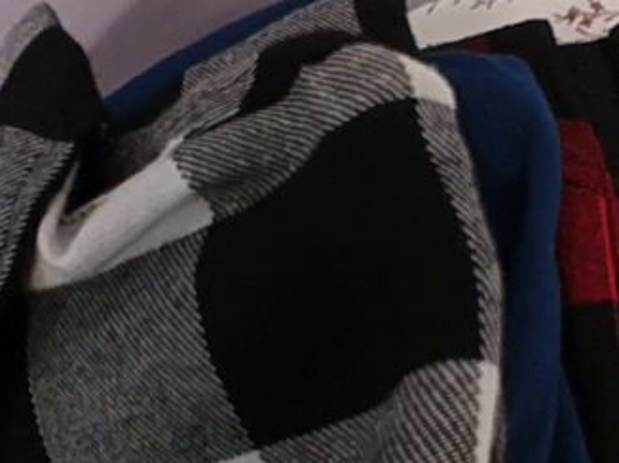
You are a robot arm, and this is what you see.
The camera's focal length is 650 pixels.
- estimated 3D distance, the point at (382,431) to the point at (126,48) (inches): 9.0
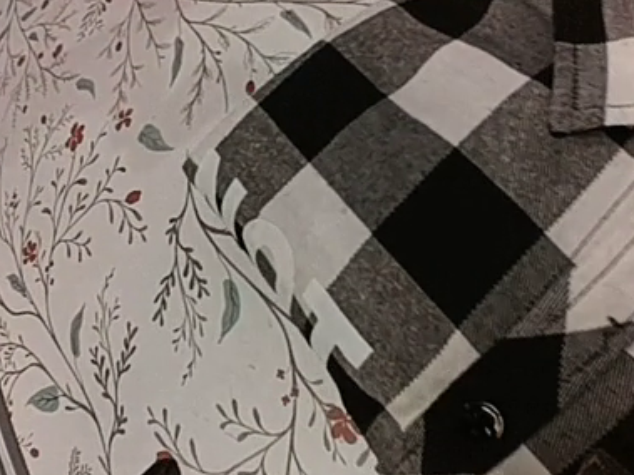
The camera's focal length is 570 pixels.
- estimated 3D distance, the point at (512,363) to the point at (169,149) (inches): 8.3
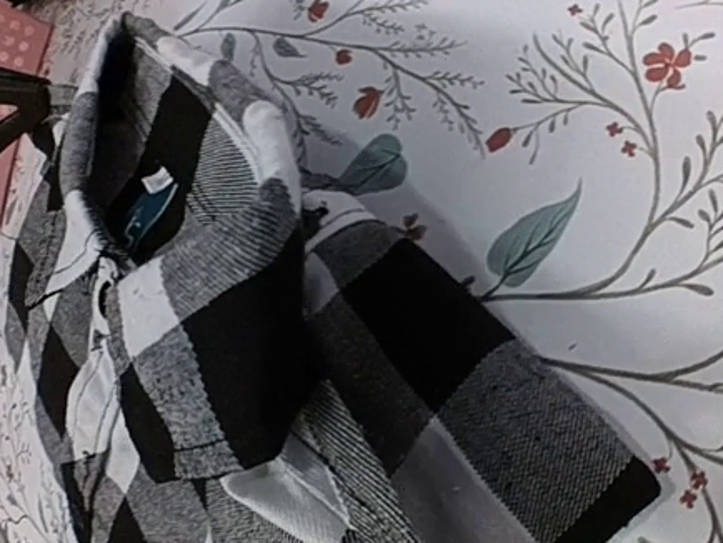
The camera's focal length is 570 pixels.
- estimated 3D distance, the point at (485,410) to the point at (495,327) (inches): 0.9
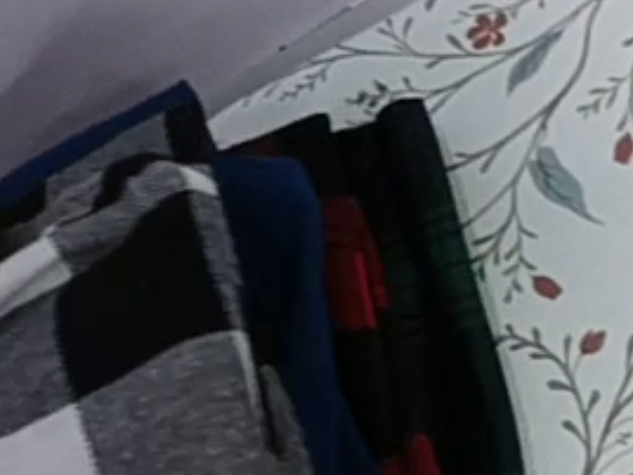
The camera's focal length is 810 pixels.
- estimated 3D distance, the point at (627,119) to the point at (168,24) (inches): 7.1
